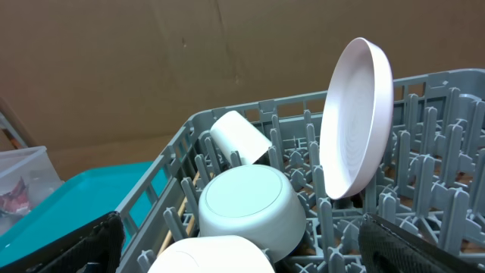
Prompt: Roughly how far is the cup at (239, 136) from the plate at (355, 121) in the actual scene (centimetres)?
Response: 16.1 centimetres

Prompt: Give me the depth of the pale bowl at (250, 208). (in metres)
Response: 0.222 metres

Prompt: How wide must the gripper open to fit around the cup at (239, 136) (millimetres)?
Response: 63 millimetres

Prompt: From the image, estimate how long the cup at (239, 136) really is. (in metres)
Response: 0.089 metres

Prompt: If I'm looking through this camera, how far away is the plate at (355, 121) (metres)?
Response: 0.295 metres

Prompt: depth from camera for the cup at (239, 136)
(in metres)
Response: 0.371 metres

